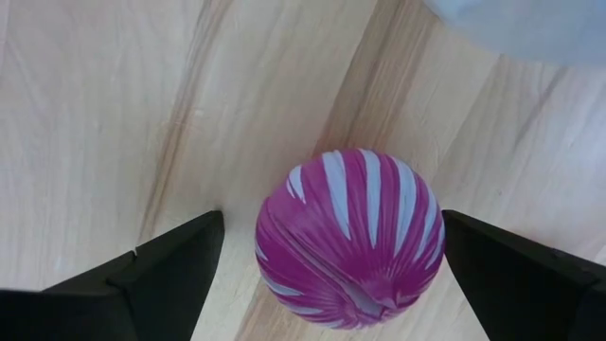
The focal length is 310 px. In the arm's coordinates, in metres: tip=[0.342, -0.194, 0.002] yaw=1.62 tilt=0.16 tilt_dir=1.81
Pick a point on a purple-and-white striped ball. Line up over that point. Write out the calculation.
Purple-and-white striped ball: pixel (350, 224)
Going straight down, the gripper lands at: (333, 226)
Offset right in the picture ≈ -0.003 m
Offset up in the picture ≈ 0.016 m
Picture right, in the arm's axes = (cos(yaw), sin(yaw)) = (cos(1.62), sin(1.62)) = (-0.049, 0.999)
Picture up, in the arm's axes = (-sin(yaw), cos(yaw)) = (-0.999, -0.049)
Move = offset right × picture right + offset up × picture up = -0.003 × (-0.049, 0.999) + 0.016 × (-0.999, -0.049) = (-0.016, -0.004) m
New position = tip + move = (0.342, -0.194) + (-0.016, -0.004) = (0.326, -0.198) m
Distance to move = √((-0.016)² + (-0.004)²) = 0.016 m
Already lined up (within 0.02 m)? 0.016 < 0.02, so yes
